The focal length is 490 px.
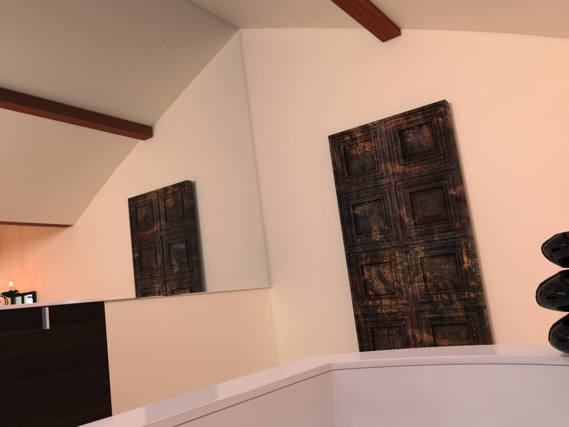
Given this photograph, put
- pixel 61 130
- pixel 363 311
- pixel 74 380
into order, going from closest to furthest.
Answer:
pixel 74 380, pixel 61 130, pixel 363 311

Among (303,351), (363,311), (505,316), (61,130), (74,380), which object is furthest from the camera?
(303,351)

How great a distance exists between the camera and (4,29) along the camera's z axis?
1.92 m

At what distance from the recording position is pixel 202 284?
248 cm

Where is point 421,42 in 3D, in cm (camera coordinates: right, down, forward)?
(69, -96, 248)

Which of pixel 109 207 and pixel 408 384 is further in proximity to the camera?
pixel 109 207

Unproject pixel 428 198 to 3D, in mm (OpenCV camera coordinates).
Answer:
(677, -164, 2313)

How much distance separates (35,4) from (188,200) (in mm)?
1066

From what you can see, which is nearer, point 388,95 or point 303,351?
point 388,95

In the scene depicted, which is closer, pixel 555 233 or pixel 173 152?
pixel 555 233

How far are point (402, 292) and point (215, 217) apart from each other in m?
1.05

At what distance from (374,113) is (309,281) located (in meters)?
0.97

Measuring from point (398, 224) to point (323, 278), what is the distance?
55 centimetres

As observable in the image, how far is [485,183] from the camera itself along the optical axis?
2.23 m

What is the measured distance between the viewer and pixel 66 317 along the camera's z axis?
1.51 m

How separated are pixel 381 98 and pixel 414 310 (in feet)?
3.62

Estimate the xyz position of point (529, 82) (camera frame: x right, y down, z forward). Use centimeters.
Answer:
(107, -66, 216)

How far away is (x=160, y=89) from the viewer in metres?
2.53

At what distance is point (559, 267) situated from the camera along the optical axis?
2044 millimetres

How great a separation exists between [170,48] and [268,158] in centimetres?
82

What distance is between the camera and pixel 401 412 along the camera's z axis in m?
0.95

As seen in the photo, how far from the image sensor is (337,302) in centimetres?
266

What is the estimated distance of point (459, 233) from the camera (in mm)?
2226
